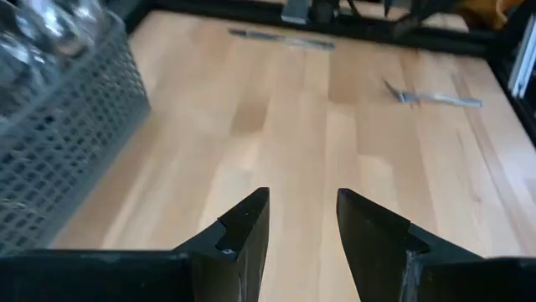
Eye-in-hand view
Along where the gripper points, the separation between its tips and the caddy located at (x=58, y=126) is 15.3 centimetres.
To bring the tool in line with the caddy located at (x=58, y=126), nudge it left.
